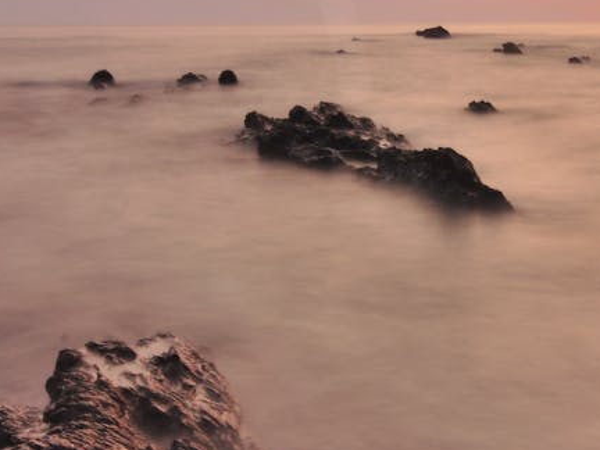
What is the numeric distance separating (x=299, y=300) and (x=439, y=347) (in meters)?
2.43

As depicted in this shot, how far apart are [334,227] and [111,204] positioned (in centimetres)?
496

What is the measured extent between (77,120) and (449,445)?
79.9 feet

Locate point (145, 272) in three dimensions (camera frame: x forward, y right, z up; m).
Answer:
(12.09, -2.21, -0.71)

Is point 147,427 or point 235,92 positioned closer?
point 147,427

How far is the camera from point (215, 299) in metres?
10.8

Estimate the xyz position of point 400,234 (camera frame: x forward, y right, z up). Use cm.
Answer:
(1348, 184, -16)

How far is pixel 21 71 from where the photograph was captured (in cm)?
4643

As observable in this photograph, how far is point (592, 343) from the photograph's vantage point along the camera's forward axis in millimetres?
8725

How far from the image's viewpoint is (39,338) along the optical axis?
9702 millimetres

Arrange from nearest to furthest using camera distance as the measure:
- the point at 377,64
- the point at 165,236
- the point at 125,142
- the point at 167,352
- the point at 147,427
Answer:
the point at 147,427 < the point at 167,352 < the point at 165,236 < the point at 125,142 < the point at 377,64

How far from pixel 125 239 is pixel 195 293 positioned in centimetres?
332

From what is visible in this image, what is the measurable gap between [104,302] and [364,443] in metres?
5.13

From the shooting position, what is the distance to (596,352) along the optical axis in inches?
334

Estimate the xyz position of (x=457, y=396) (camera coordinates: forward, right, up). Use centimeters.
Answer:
(766, 164, -179)

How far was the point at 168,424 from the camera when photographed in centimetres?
582

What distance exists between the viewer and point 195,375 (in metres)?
6.78

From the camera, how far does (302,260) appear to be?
40.8 feet

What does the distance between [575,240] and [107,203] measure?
952cm

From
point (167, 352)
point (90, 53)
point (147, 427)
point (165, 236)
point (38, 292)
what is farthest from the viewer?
point (90, 53)

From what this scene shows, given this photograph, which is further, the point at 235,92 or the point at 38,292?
the point at 235,92

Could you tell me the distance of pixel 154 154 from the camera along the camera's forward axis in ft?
71.9
